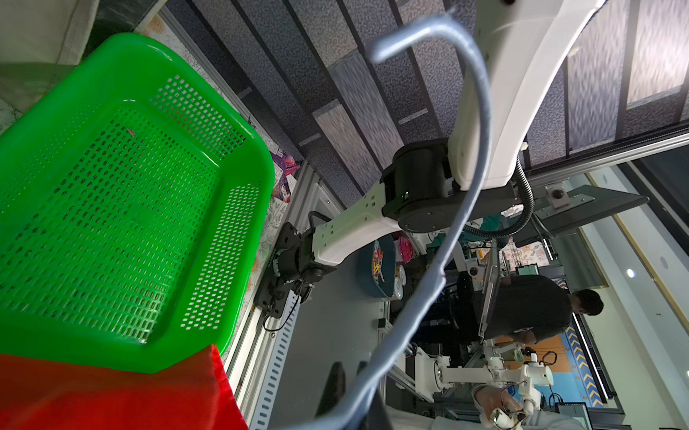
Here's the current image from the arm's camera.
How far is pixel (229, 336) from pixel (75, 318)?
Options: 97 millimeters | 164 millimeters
164 millimeters
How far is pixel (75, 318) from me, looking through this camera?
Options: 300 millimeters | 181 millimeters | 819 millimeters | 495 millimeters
300 millimeters
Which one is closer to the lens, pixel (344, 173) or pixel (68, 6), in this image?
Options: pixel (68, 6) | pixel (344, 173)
pixel (68, 6)
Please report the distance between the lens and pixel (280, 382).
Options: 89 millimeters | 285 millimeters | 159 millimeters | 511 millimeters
511 millimeters
